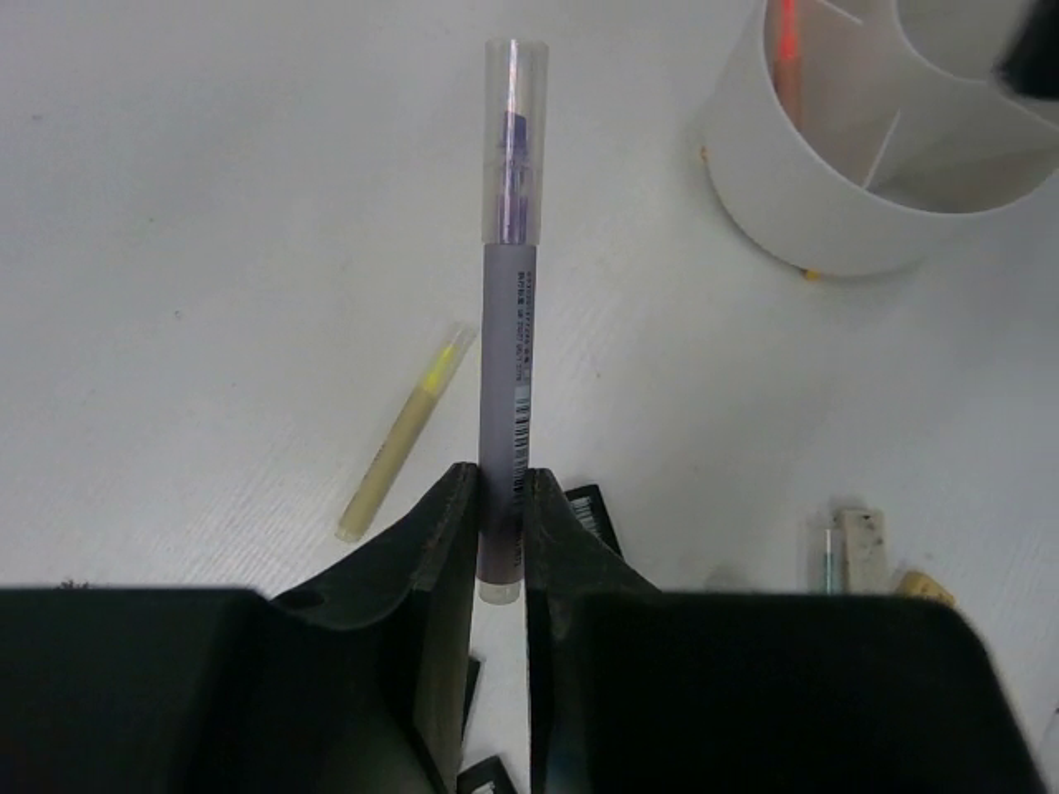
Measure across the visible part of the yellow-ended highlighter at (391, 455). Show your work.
Real size ≈ 12.1 cm
Edge pixels: (344, 540), (466, 324)
Size in the image = sqrt((466 - 344)^2 + (540 - 324)^2) = 248 px
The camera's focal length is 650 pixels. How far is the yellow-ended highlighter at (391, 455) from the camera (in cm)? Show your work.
Distance = focal length * real size / size in the image = 650 * 12.1 / 248 = 31.7 cm
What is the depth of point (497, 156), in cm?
12.5
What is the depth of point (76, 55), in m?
0.335
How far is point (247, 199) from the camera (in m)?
0.331
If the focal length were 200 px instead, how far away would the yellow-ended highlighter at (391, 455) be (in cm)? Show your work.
Distance = focal length * real size / size in the image = 200 * 12.1 / 248 = 9.8 cm
